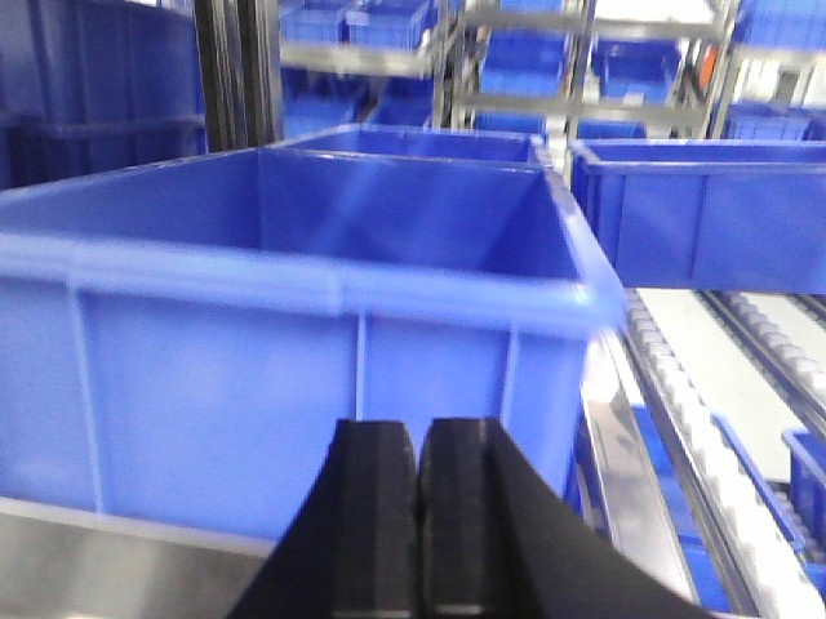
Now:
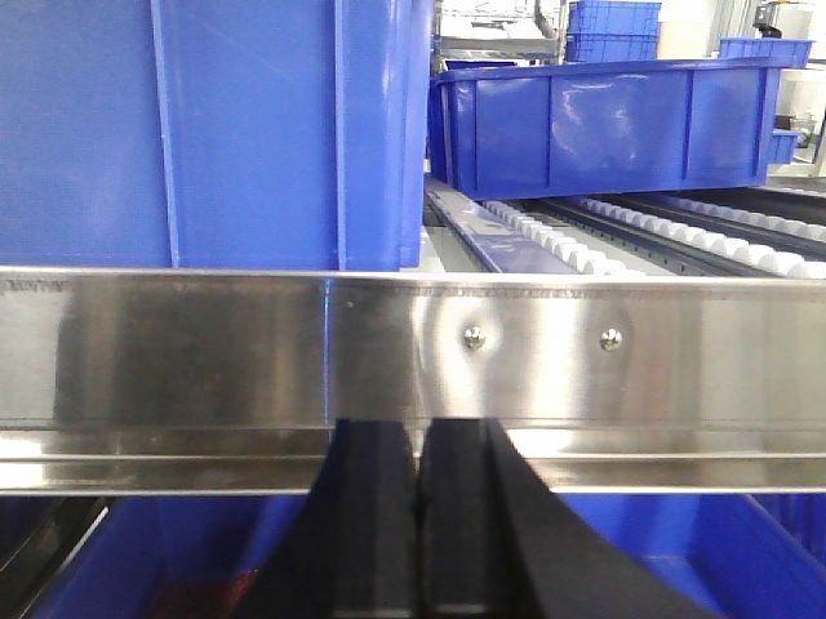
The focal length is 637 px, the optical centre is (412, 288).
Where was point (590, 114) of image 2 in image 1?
[745, 214]
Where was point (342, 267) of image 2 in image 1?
hidden
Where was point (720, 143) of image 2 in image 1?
out of view
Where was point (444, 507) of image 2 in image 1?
on the gripper
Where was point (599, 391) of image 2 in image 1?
out of view
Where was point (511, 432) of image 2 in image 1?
out of view
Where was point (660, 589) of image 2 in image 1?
on the gripper
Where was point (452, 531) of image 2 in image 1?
on the gripper
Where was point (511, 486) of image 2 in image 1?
on the gripper
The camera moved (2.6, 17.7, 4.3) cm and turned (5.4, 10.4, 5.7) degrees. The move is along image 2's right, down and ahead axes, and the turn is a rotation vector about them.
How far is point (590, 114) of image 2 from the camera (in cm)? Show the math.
Match in image 1: (745, 214)
Lens distortion: small
Without the rotation = (745, 214) rotated by (-5.4, -10.4, -5.7) degrees = (602, 253)
Shift in y = 253 − 114 = 139 px
Pixels from centre = 253 − 288 = -35 px
Depth = (focal length × move down − pixels from centre × move ahead) / shift = (637 × 17.7 − (-35) × 4.3) / 139 = (11274.9 − (-150.5)) / 139 = 11425.4 / 139 = 82.2 cm
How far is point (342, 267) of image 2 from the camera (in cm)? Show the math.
Match in image 1: hidden, so can't triangulate
Estimated depth ≈ 27.5 cm
